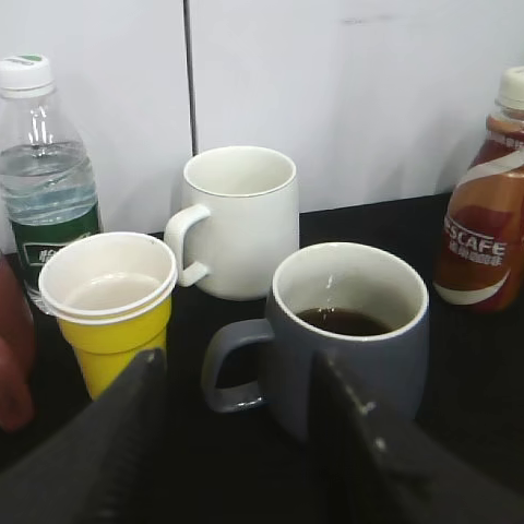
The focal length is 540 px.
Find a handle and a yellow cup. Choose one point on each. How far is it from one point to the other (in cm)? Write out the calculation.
Handle: at (236, 335), depth ≈ 27.0 cm
Yellow cup: at (107, 284), depth ≈ 32.6 cm
Offset across the image ≈ 8.0 cm
Depth offset = 32.6 − 27.0 = 5.6 cm
Total distance = √(offset across the image² + depth offset²) = √(8.0² + 5.6²) = 9.8 cm
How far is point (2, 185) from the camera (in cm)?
34.0
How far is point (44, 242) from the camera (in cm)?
35.0
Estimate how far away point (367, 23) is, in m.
0.421
